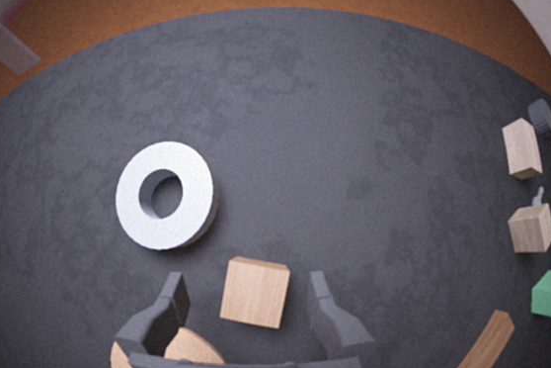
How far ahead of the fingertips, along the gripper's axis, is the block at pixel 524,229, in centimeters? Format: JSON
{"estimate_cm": 1.8}
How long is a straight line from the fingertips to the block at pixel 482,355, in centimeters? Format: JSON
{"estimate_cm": 21.5}
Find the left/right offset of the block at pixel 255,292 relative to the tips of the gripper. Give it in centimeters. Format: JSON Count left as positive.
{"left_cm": -0.4}
